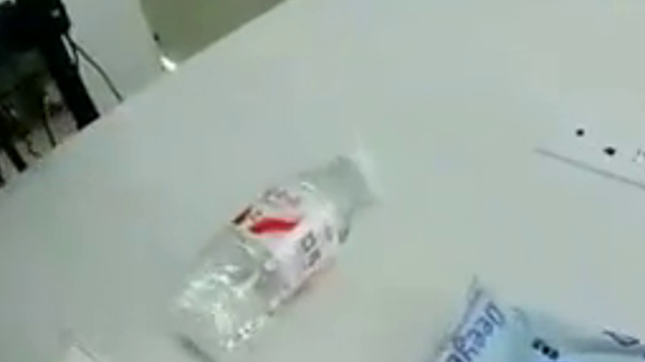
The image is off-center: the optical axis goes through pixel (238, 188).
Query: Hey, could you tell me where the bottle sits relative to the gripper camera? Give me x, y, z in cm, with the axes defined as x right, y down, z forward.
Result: (1.1, 4.4, 31.7)
